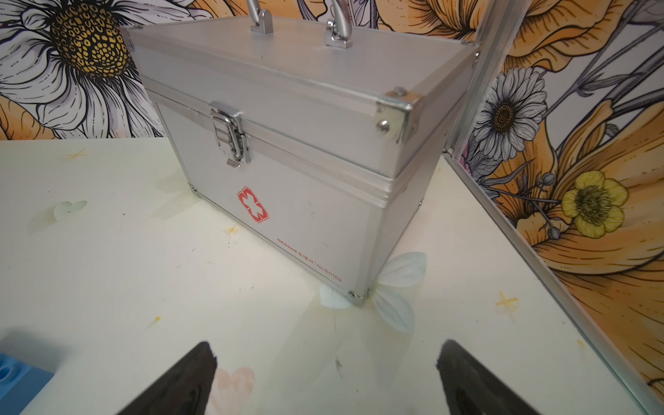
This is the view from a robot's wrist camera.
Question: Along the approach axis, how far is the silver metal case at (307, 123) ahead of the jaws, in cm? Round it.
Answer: 8 centimetres.

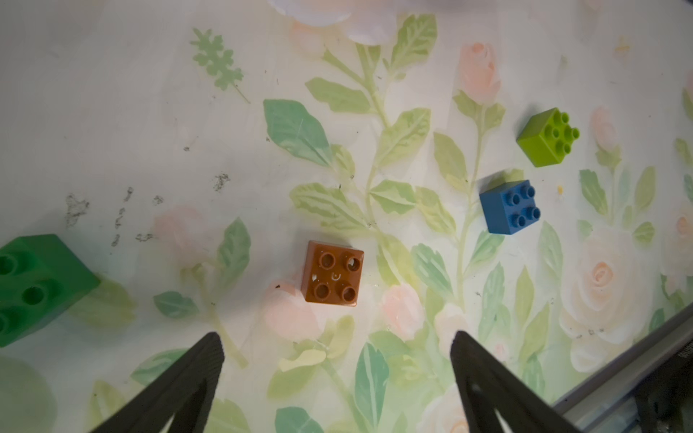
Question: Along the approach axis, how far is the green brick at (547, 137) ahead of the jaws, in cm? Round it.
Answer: 14 centimetres.

